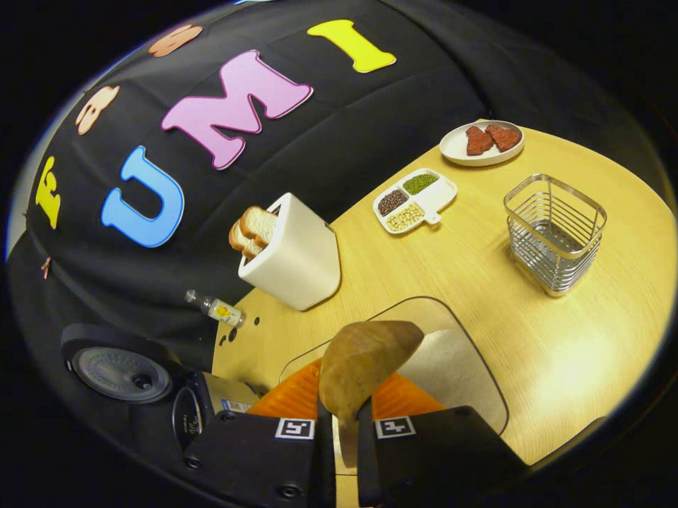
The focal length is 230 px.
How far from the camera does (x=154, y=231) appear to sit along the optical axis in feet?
1.732

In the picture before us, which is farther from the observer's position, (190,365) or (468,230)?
(190,365)

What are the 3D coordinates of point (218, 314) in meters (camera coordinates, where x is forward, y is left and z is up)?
(0.545, 0.334, -0.187)

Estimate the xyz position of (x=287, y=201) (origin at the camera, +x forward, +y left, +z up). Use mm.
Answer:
(436, 103, 119)

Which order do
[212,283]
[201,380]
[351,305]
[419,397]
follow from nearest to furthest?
[419,397]
[201,380]
[351,305]
[212,283]

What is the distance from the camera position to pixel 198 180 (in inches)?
19.97

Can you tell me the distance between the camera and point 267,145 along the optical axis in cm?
51.2

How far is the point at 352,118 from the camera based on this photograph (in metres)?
0.523

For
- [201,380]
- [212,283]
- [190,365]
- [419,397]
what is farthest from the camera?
[190,365]

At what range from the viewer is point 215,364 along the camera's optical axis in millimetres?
588

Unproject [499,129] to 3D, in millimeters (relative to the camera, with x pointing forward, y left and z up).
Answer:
(331, -353, 317)

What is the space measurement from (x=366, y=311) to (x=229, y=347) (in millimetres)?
492

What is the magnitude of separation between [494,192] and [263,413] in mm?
420

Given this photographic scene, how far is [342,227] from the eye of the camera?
556mm

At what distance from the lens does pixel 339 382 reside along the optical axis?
0.083m

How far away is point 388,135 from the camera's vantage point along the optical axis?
0.574 metres

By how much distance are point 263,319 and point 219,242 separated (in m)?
0.302

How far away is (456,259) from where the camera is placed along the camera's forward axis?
29.0 centimetres

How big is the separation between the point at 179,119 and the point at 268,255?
52.3cm

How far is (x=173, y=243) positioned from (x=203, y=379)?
52.5 cm

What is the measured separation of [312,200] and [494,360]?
0.603 m

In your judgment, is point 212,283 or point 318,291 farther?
point 212,283
